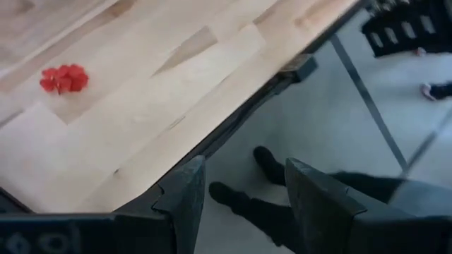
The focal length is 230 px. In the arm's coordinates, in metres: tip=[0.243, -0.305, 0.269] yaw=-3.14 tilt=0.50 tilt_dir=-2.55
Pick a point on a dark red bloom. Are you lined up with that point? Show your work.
Dark red bloom: at (66, 78)
Spot straight below the gripper: (163, 129)
Gap right in the picture ≈ -0.122 m
Gap up in the picture ≈ 0.071 m
Picture right, in the arm's axes = (cos(yaw), sin(yaw)) = (cos(-3.14), sin(-3.14)) = (-1.000, -0.002)
Picture up, in the arm's axes = (-sin(yaw), cos(yaw)) = (0.002, -1.000)
Move = gap right * picture right + gap up * picture up = -0.122 * (-1.000, -0.002) + 0.071 * (0.002, -1.000) = (0.122, -0.071) m
Goal = tip + move = (0.243, -0.305) + (0.122, -0.071) = (0.365, -0.376) m
Length of the move = sqrt(0.122^2 + (-0.071)^2) = 0.141 m
Lined up (within 0.02 m)? 0.141 >= 0.02, so no
